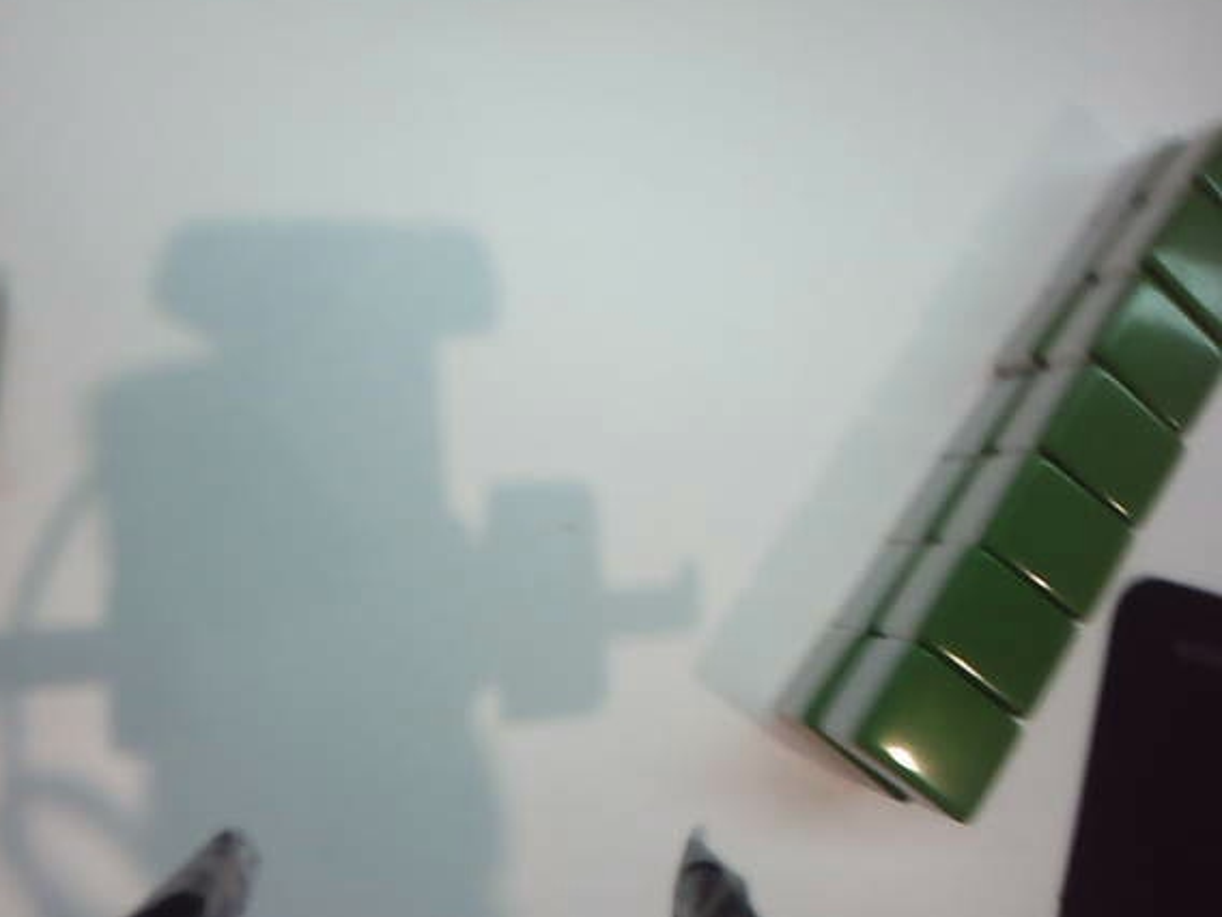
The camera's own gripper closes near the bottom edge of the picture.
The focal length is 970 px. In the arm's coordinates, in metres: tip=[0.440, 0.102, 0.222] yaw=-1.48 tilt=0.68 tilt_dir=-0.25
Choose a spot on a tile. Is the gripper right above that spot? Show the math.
Tile: pixel (960, 603)
Spot straight below the gripper: (344, 702)
Gap right in the picture ≈ 0.164 m
Gap up in the picture ≈ 0.030 m
Picture right, in the arm's axes = (cos(yaw), sin(yaw)) = (cos(-1.48), sin(-1.48)) = (0.091, -0.996)
Picture up, in the arm's axes = (-sin(yaw), cos(yaw)) = (0.996, 0.091)
Move = gap right × picture right + gap up × picture up = 0.164 × (0.091, -0.996) + 0.030 × (0.996, 0.091) = (0.045, -0.161) m
Target = tip + move = (0.440, 0.102) + (0.045, -0.161) = (0.485, -0.059) m
Distance to move = √(0.045² + (-0.161)²) = 0.167 m
Lined up (within 0.02 m)? 0.167 ≥ 0.02, so no
